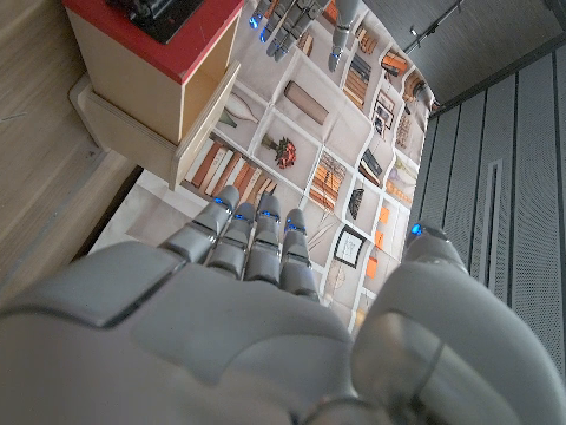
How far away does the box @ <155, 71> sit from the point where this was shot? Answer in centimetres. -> around 21.6 cm
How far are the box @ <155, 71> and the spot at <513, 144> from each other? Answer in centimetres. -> around 205.4 cm
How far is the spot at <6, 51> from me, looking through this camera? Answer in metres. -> around 0.187 m
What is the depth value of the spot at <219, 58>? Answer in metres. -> around 0.322 m
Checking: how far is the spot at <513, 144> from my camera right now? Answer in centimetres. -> around 153.7 cm
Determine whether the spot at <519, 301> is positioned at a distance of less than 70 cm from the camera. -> nope
